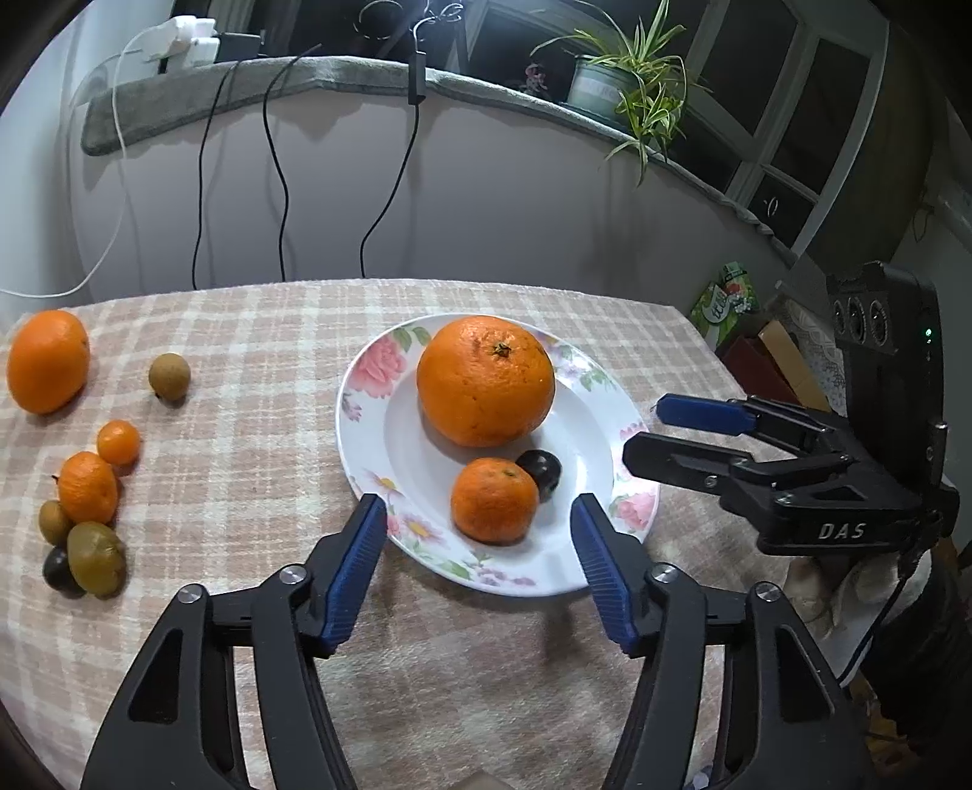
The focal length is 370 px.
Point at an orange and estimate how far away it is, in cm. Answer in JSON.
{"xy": [484, 377], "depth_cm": 17.0}
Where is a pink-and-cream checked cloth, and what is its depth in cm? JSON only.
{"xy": [450, 681], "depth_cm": 12.4}
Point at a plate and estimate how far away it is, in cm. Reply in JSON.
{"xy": [393, 456], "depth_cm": 17.6}
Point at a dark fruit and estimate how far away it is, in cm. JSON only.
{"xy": [541, 465], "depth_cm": 18.4}
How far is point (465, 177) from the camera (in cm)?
41.7
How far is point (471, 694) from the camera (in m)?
0.121
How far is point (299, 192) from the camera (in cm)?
35.7
